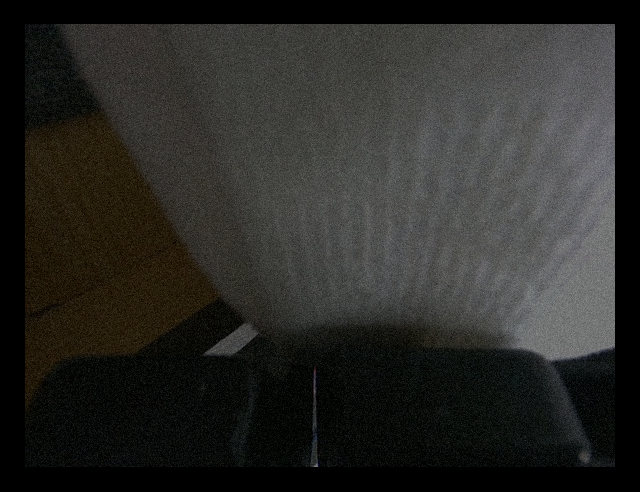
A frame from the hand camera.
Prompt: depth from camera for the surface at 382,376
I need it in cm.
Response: Somewhere near 3.3 centimeters.

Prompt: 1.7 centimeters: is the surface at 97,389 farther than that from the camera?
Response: Yes.

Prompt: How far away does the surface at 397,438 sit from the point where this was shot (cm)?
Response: About 3.0 centimeters.

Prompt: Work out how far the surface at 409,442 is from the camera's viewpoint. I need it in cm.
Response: About 2.9 centimeters from the camera.

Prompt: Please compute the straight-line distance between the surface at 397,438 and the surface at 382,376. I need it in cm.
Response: Straight line: 0.5 centimeters.

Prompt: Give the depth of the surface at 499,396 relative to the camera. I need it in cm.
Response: 3.2 centimeters.

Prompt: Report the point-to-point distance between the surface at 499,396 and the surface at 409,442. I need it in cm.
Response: About 0.9 centimeters.

